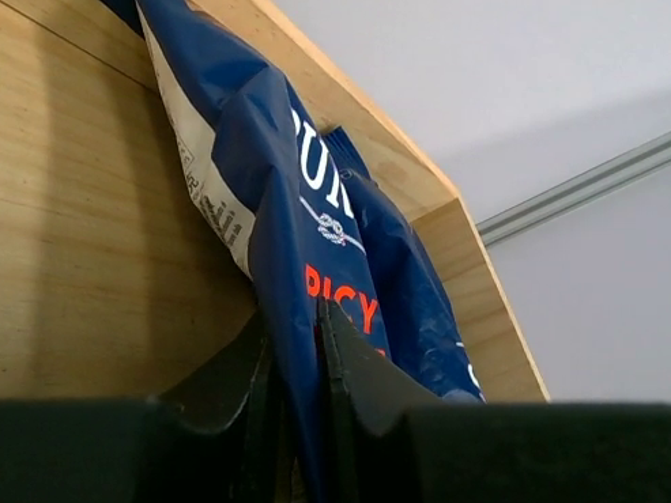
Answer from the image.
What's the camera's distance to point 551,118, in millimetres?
576 millimetres.
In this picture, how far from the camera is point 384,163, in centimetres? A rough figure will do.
28 centimetres.
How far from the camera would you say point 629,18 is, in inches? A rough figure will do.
18 inches.
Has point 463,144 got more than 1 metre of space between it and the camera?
No.
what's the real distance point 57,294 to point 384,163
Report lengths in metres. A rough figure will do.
0.19 metres.
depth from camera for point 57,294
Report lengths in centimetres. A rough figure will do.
12 centimetres.
